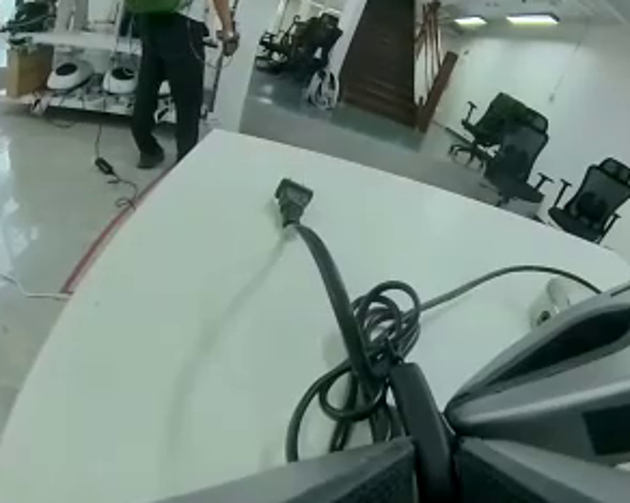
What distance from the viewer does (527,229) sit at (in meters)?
0.42

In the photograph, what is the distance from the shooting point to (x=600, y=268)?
382 millimetres

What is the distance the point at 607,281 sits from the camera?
1.127ft

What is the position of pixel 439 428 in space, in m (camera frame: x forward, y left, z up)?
(0.106, -0.043, -0.068)

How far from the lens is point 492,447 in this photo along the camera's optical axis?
0.274 feet

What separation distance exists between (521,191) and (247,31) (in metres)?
2.86

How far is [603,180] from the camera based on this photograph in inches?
87.19

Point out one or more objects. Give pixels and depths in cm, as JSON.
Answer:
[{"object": "plug", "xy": [294, 195], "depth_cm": 26.4}]

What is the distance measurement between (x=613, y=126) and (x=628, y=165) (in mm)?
503

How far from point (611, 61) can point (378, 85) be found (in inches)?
118.35

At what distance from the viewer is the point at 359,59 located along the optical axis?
165.16 inches

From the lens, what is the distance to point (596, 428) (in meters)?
0.06

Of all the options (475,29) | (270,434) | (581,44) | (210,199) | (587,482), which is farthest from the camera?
(475,29)

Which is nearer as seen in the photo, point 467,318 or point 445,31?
point 467,318

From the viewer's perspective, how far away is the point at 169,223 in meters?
0.23

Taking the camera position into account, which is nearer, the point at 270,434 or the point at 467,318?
the point at 270,434

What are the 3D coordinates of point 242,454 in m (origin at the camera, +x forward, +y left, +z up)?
(0.111, 0.030, -0.072)

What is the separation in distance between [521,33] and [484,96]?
42.82 inches
